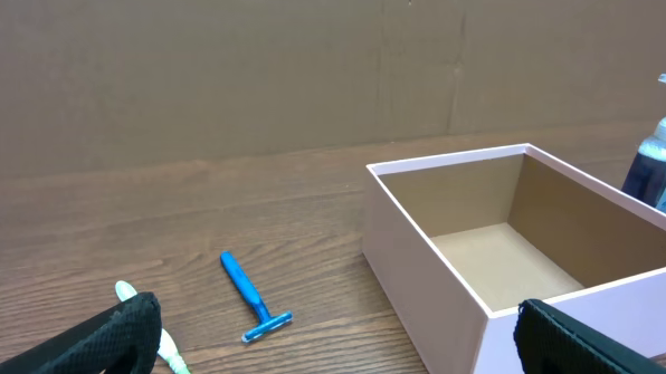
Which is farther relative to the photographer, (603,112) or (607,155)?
(603,112)

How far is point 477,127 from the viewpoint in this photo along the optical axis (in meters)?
0.69

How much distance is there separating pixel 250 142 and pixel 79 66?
25.3 centimetres

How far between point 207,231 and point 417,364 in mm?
271

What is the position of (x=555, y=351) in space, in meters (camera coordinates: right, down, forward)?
(0.049, 0.036, 0.078)

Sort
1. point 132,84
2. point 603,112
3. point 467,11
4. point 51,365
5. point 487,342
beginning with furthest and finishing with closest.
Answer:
point 603,112 > point 467,11 > point 132,84 > point 487,342 > point 51,365

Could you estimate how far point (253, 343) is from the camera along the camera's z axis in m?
0.29

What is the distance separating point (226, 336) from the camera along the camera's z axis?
0.30 m

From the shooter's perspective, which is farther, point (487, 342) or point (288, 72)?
point (288, 72)

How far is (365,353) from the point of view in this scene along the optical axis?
0.924 feet

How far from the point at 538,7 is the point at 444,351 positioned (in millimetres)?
609

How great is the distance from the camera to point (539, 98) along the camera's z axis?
683mm

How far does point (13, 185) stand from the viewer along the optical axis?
531mm

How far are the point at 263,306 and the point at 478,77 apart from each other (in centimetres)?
54.4

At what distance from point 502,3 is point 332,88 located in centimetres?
31.2

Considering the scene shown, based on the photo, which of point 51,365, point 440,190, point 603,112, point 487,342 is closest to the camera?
point 51,365

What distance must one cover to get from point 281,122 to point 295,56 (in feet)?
0.35

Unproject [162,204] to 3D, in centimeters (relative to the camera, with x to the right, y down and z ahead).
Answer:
(-22.3, 2.3, 47.9)

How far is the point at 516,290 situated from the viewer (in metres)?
0.33

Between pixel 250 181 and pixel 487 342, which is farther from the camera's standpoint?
pixel 250 181

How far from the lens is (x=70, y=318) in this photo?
31.7 centimetres

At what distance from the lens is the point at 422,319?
26.6cm

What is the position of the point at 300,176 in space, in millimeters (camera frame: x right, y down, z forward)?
(-49, -15, 540)
